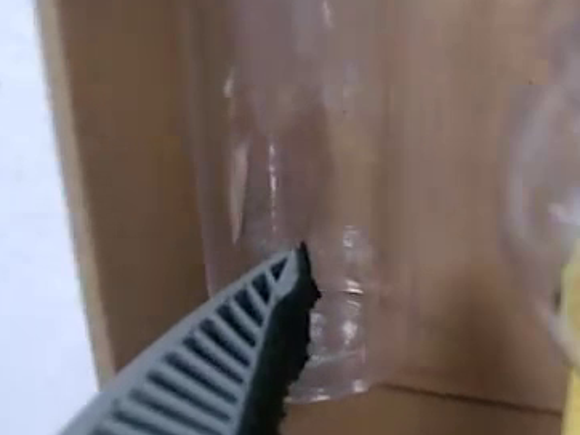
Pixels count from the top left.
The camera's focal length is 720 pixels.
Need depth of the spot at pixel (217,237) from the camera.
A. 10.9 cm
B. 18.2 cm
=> B. 18.2 cm
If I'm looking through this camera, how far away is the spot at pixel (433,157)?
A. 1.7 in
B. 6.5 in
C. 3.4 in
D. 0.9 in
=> B. 6.5 in
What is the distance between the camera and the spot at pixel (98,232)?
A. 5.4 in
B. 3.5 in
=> A. 5.4 in
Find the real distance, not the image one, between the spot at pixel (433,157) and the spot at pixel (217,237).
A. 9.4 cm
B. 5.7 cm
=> B. 5.7 cm
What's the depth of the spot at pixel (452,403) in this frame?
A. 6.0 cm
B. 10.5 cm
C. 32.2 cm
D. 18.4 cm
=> D. 18.4 cm
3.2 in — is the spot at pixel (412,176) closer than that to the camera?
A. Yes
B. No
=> B. No
